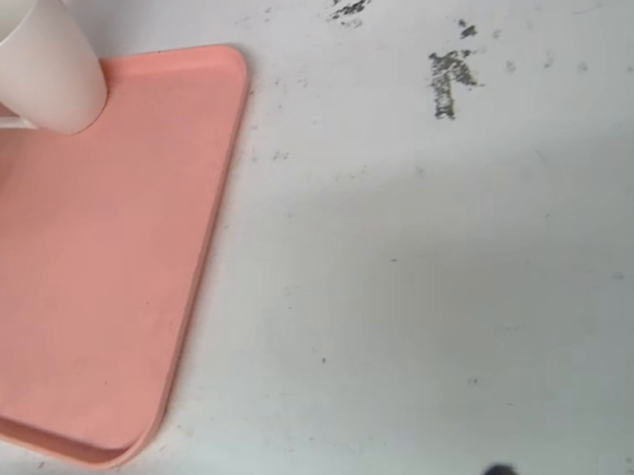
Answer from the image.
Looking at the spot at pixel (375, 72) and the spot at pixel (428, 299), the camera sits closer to the spot at pixel (428, 299).
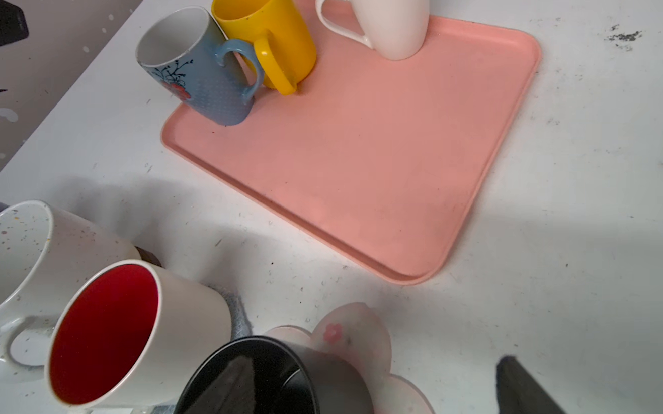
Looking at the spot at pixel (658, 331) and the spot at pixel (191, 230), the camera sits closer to the spot at pixel (658, 331).
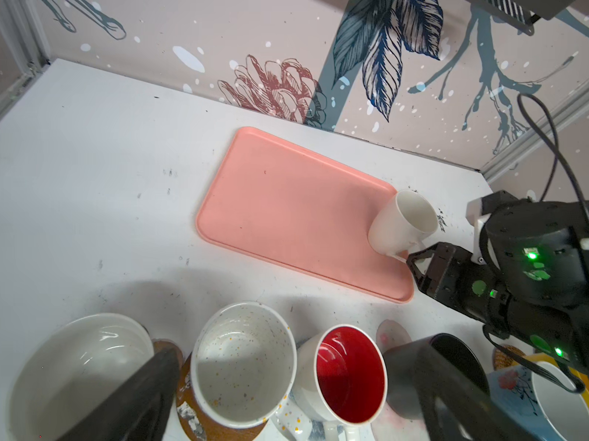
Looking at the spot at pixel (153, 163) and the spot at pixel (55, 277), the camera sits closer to the spot at pixel (55, 277).
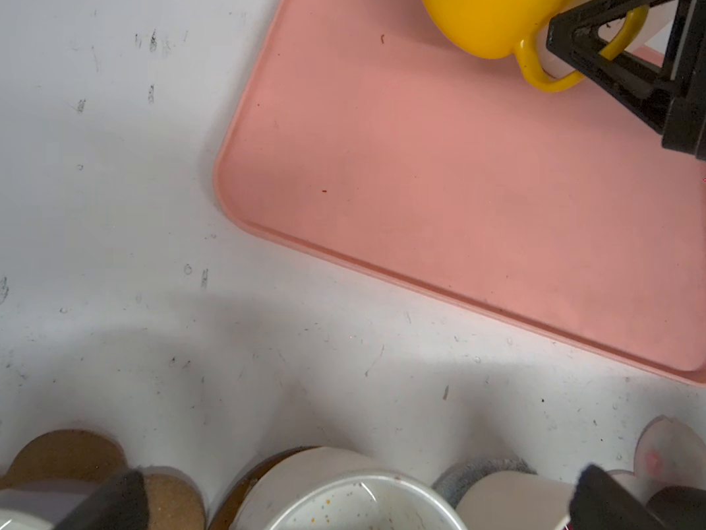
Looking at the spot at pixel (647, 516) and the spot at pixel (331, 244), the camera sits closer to the spot at pixel (647, 516).
